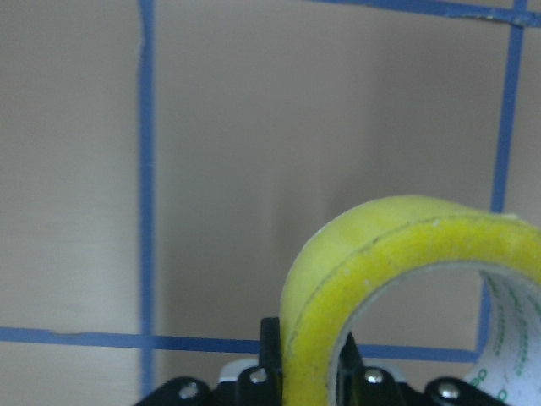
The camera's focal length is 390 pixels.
The actual distance between the spot at pixel (166, 330) and the spot at pixel (352, 250) is close to 194 millimetres.
The distance separating the spot at pixel (52, 329) and the spot at pixel (164, 374) is roughly 82 millimetres.
Ranking the spot at pixel (352, 250) and the spot at pixel (166, 58) by depth, the farther comes out as the spot at pixel (166, 58).
The estimated depth of the spot at pixel (52, 329) from the camera is 267 millimetres.
The camera is separated from the spot at pixel (259, 304) by 276 millimetres.
Measured in 3D, the distance from the spot at pixel (291, 256) to the spot at pixel (259, 304) is 40 millimetres.
The range from the camera to the spot at pixel (291, 256) is 274 millimetres.
